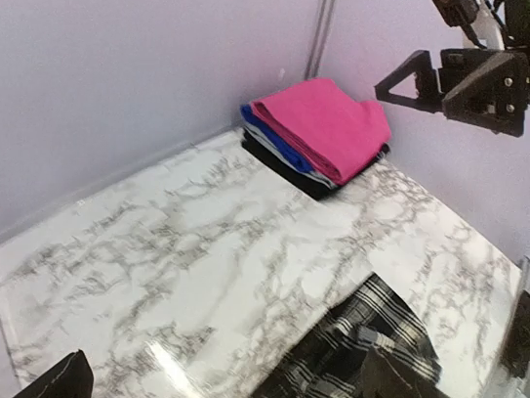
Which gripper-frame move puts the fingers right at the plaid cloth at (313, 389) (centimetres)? 9.7cm right; 22.7cm down; 13.7cm forward.
